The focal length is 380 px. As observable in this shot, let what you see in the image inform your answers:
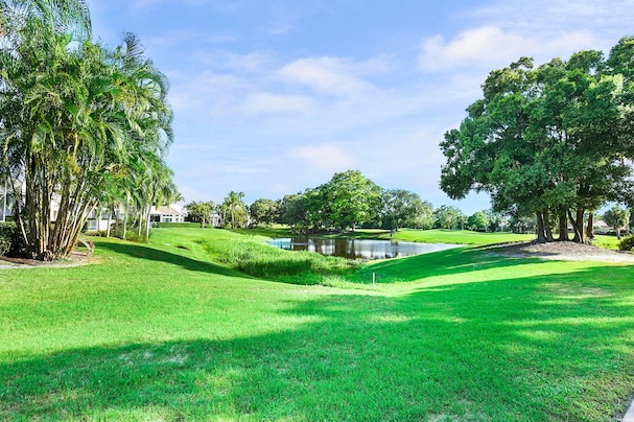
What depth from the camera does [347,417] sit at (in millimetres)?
2998

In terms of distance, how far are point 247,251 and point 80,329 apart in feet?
71.4

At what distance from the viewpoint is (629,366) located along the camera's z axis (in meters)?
4.14

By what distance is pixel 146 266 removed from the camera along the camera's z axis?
46.7 ft

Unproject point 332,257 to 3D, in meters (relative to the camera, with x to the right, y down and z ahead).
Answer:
(1.14, 3.41, 27.89)

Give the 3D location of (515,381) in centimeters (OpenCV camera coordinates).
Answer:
(192, 165, 370)

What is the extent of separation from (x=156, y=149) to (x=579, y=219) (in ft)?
84.1

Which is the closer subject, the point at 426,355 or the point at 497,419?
the point at 497,419

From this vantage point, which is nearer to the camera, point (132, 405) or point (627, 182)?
point (132, 405)

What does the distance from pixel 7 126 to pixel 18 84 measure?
59.3 inches

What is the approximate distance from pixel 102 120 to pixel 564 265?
18.0 metres

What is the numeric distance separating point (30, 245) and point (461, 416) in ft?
51.2

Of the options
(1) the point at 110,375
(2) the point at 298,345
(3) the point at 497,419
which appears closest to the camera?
(3) the point at 497,419

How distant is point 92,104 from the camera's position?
1344cm

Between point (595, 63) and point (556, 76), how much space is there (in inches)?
106

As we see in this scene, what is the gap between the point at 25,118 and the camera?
11.7 m

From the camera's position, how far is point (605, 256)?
17.7 m

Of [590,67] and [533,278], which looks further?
[590,67]

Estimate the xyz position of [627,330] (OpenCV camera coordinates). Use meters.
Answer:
(4.34, 1.67, 5.37)

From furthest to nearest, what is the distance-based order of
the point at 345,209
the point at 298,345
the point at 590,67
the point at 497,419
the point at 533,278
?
the point at 345,209 → the point at 590,67 → the point at 533,278 → the point at 298,345 → the point at 497,419

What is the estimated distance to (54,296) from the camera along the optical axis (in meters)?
8.08

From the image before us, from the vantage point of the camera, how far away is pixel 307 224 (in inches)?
2989

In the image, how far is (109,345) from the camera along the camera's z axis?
15.8 ft
